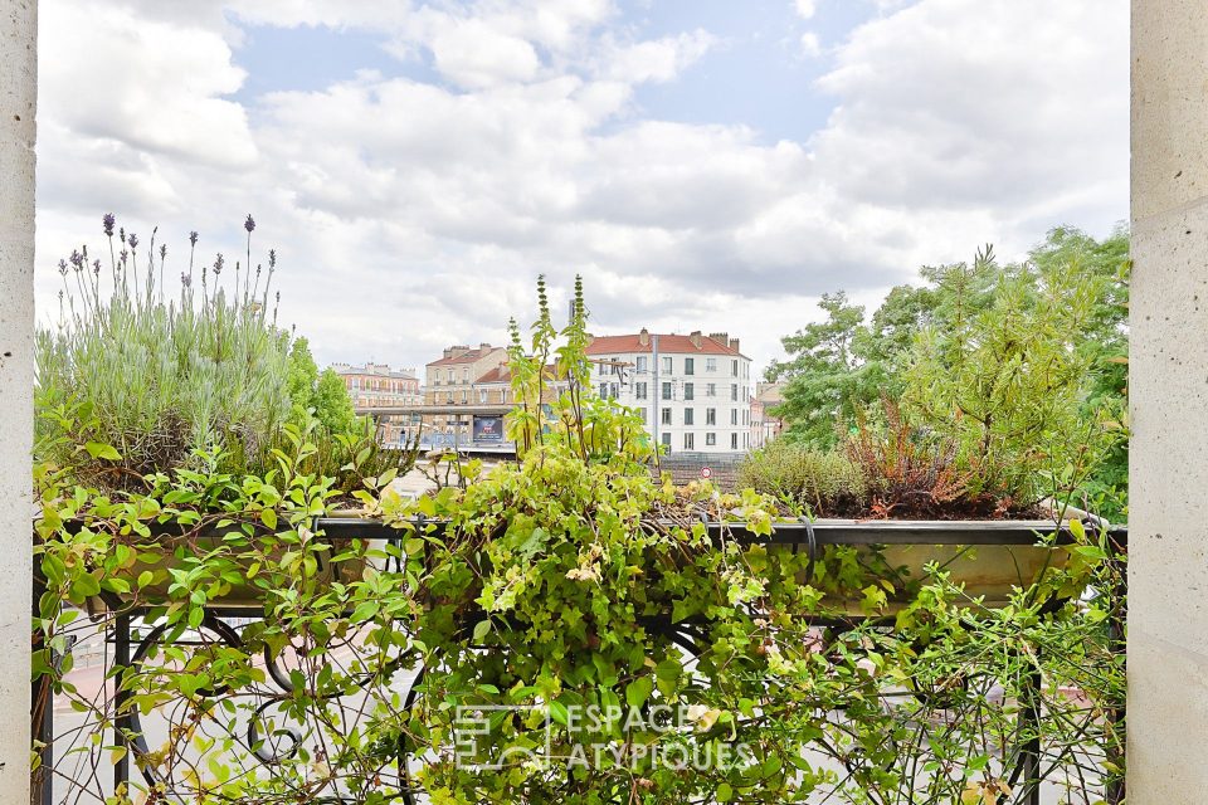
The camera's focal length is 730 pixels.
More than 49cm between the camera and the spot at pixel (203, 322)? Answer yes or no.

yes

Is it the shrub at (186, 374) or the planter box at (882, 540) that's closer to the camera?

the planter box

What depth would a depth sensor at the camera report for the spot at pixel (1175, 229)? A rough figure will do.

75cm

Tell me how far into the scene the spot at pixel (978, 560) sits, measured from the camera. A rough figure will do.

92cm

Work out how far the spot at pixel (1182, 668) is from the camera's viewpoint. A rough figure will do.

75cm

